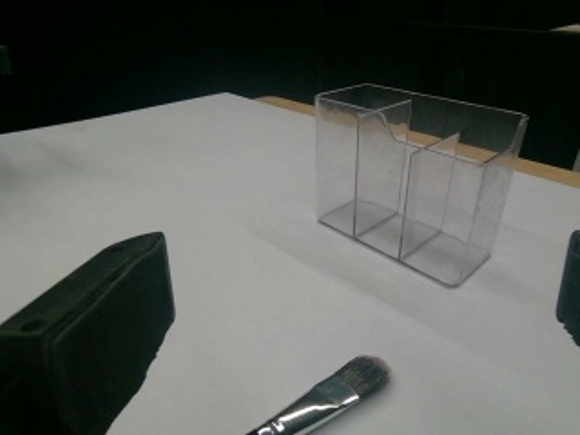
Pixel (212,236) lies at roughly 310 millimeters from the camera.
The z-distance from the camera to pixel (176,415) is 180 millimeters.
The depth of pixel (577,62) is 1407 millimeters.
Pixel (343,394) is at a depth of 175 millimeters.
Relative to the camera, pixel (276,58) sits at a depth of 1405 millimeters.
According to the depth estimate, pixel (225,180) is 400 millimeters from the camera.
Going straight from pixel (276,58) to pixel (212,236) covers 1238 millimeters.
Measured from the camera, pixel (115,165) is 440 millimeters away.
